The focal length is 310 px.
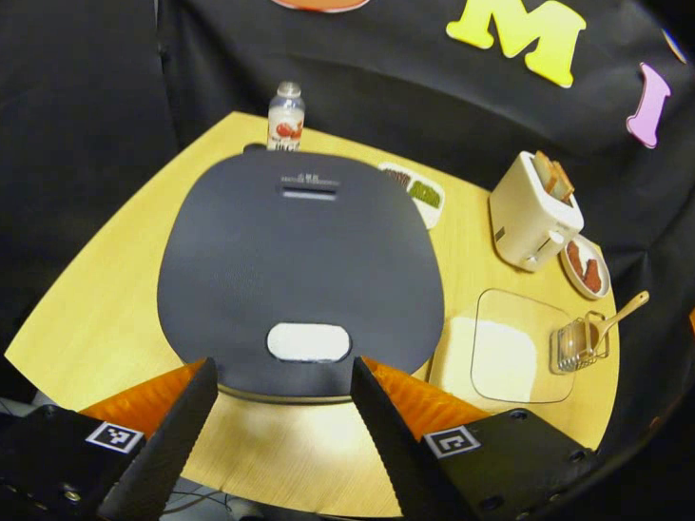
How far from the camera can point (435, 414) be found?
9.7cm

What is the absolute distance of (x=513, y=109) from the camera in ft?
1.815

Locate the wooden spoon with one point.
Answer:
(623,313)

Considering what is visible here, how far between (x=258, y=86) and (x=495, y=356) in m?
0.798

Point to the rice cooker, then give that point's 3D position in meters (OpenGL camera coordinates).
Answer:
(301, 262), at (-0.029, -0.002, -0.191)

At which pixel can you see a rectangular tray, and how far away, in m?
[518, 346], 0.382 m

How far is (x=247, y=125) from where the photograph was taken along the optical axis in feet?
1.920

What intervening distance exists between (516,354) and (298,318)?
36.6cm

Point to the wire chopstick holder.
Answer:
(579, 346)

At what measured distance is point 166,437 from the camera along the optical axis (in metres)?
0.070

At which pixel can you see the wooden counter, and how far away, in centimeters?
(102, 319), 27.6 centimeters

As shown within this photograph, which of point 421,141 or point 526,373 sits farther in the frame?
point 421,141

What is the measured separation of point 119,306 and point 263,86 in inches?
25.21

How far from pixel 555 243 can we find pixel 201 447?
0.579m

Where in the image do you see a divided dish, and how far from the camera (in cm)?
[420,192], 56.1 cm

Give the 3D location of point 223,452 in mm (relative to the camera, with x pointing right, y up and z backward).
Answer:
(-113, -227, -233)

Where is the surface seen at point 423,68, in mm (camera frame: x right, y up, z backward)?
(189, 465, -528)

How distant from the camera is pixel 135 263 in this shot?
0.336 metres

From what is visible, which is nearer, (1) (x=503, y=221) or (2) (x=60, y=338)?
(2) (x=60, y=338)

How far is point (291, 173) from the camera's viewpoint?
233 millimetres

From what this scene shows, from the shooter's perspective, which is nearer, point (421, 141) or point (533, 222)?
point (533, 222)

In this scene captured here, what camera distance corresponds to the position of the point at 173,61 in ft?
1.780

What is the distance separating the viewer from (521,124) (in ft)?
1.889
